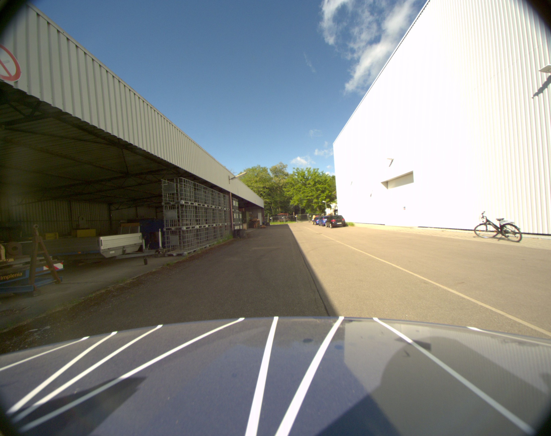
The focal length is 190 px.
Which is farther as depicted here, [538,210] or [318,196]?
[318,196]

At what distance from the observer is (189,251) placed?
996 centimetres

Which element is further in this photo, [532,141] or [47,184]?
[47,184]

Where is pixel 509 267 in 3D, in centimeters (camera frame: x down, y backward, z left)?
(124, -513, -616)

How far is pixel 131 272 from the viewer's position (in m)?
6.62

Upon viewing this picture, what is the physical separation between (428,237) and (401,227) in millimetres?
7276

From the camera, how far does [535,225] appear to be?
767 centimetres

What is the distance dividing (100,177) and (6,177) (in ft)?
12.4

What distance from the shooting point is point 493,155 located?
29.5ft

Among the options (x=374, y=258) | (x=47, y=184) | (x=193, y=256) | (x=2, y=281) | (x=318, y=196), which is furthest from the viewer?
(x=318, y=196)

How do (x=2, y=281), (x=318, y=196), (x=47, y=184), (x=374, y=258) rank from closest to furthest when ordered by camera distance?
(x=2, y=281), (x=374, y=258), (x=47, y=184), (x=318, y=196)

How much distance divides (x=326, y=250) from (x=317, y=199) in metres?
43.5

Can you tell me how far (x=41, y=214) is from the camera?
1495cm

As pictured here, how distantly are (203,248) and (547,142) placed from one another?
15106 millimetres

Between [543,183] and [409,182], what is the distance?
901 centimetres

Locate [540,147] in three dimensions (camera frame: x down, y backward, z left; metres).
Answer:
(-2.75, -7.35, -10.02)

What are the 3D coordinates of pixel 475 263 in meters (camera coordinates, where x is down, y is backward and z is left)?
(1.27, -5.67, -5.81)

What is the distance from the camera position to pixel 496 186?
29.5ft

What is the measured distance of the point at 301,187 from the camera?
52.5 metres

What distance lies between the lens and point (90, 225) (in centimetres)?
1863

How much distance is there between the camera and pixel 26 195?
43.0 ft

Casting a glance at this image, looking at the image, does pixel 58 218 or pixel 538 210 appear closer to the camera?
pixel 538 210

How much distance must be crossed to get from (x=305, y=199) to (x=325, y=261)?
4742 centimetres
